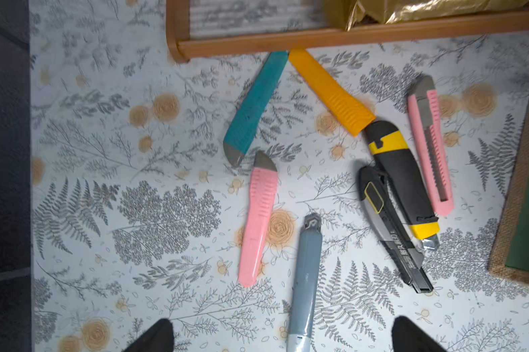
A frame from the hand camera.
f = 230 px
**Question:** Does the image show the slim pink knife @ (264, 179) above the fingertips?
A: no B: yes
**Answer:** B

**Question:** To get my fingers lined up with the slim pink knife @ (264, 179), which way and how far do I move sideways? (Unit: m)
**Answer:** 0.02m left

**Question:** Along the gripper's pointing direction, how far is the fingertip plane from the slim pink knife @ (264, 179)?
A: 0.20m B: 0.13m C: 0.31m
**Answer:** A

